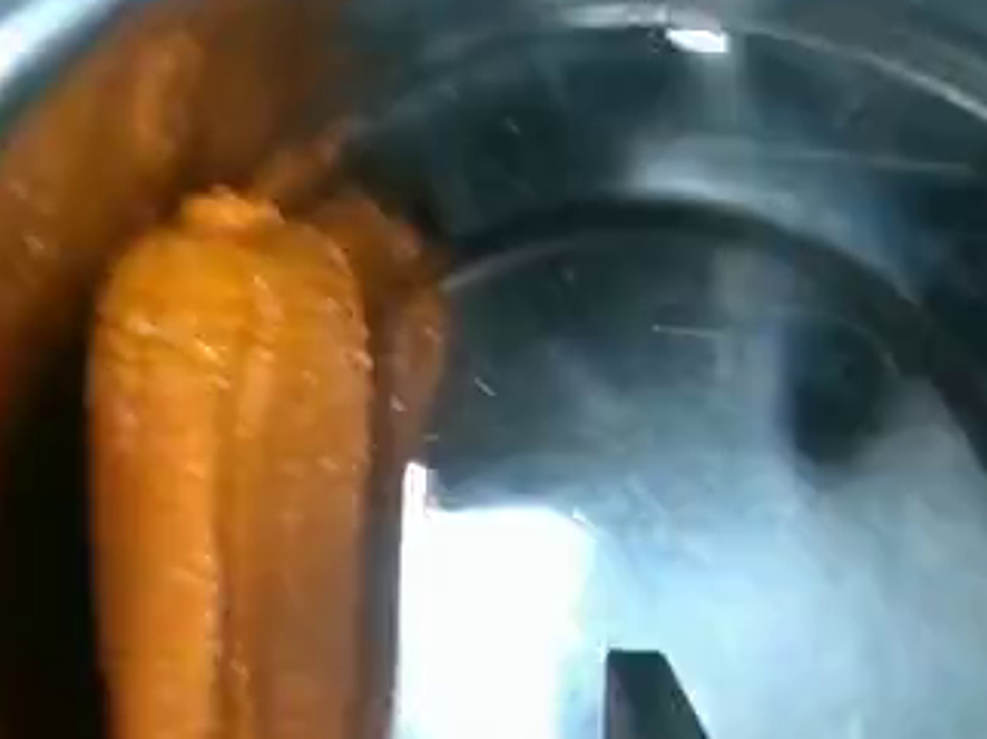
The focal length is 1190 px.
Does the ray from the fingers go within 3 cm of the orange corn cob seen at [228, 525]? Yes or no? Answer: yes
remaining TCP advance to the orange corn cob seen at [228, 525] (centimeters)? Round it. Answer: About 4 cm, forward only.
